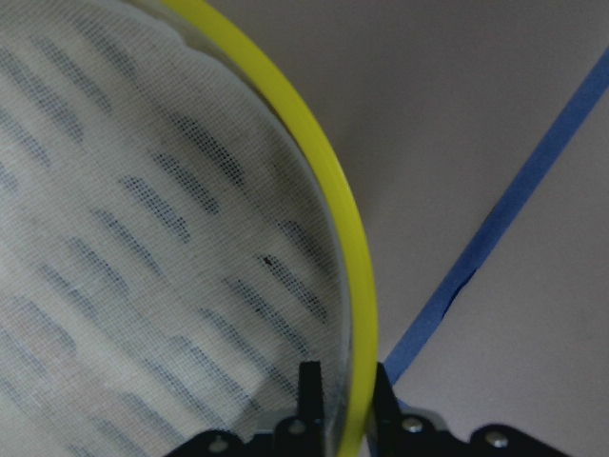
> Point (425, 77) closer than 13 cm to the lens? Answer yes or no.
No
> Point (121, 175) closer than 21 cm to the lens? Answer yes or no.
Yes
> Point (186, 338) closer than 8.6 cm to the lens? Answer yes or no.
No
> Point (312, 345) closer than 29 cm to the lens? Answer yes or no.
Yes
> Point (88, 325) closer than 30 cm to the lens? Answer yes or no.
Yes
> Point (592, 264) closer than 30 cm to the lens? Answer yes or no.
Yes
